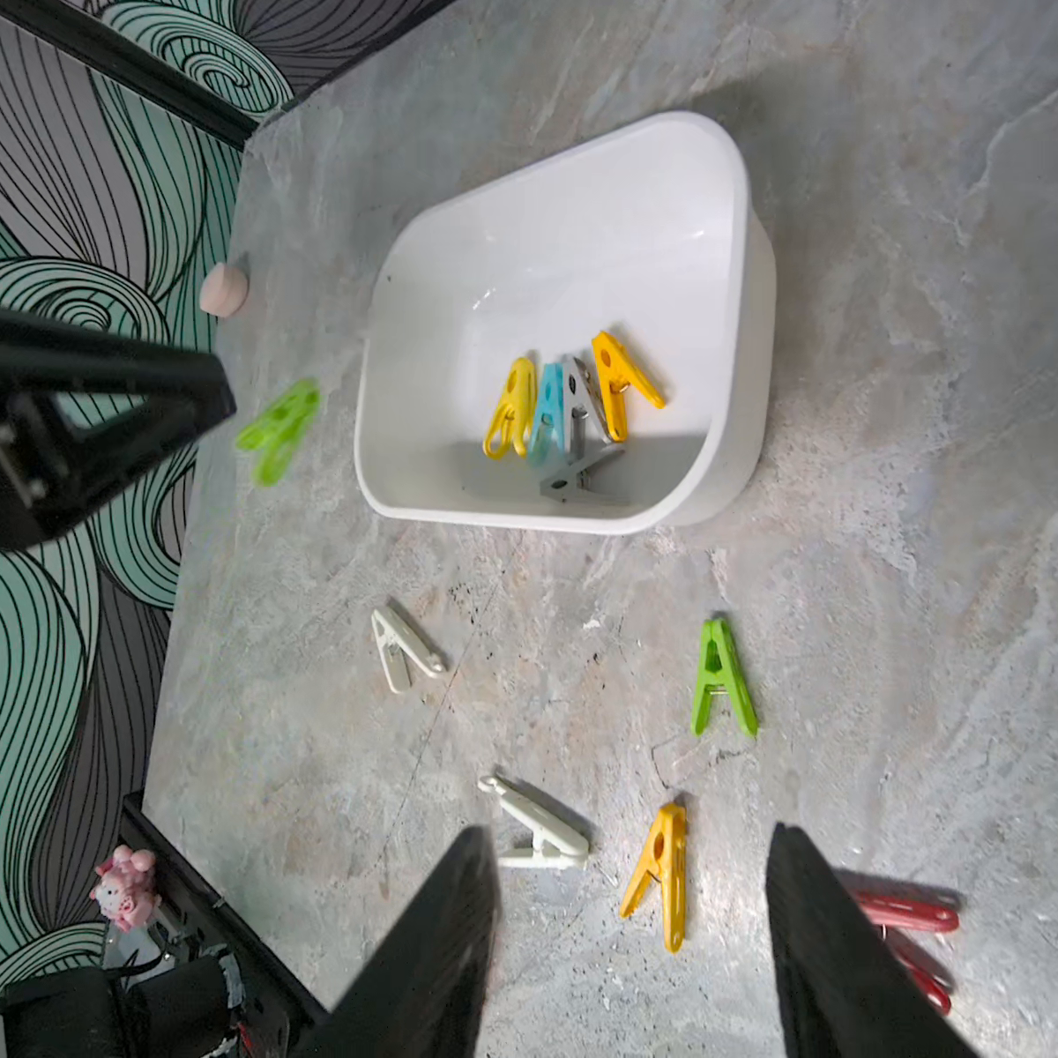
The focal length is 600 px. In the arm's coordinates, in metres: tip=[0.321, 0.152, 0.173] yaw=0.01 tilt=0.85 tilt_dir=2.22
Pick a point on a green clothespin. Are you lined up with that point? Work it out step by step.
Green clothespin: pixel (722, 674)
Going straight down, the gripper lands at: (865, 731)
Error right in the image ≈ -0.056 m
Error up in the image ≈ 0.019 m
Image right, in the arm's axes = (cos(yaw), sin(yaw)) = (cos(0.01), sin(0.01)) = (1.000, 0.010)
Image up, in the arm's axes = (-sin(yaw), cos(yaw)) = (-0.010, 1.000)
Move = error right * image right + error up * image up = -0.056 * (1.000, 0.010) + 0.019 * (-0.010, 1.000) = (-0.056, 0.018) m
New position = tip + move = (0.321, 0.152) + (-0.056, 0.018) = (0.265, 0.170) m
Distance to move = sqrt((-0.056)^2 + 0.018^2) = 0.059 m
Lined up (within 0.02 m)? 0.059 >= 0.02, so no
